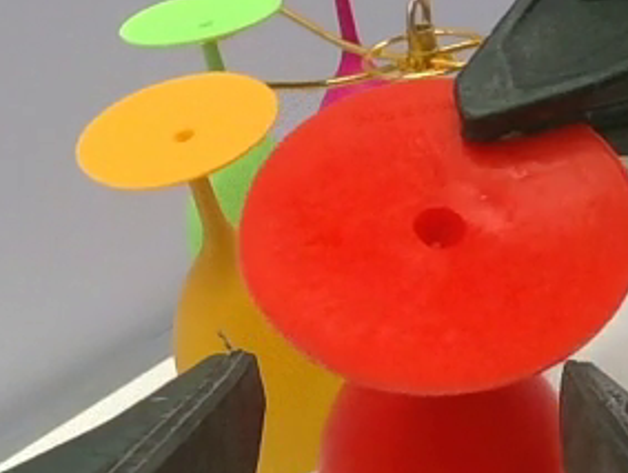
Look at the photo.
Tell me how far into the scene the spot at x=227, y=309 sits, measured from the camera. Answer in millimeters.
The camera is 360 mm from the spot at x=227, y=309.
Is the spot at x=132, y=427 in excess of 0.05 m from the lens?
Yes.
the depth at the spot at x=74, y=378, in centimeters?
Somewhere near 77.0 cm.
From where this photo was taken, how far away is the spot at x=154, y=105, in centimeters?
About 35.0 cm from the camera.
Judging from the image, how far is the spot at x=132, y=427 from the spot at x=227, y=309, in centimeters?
It's about 25.1 cm.
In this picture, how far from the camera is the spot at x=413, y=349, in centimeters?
It's roughly 14.3 cm from the lens.
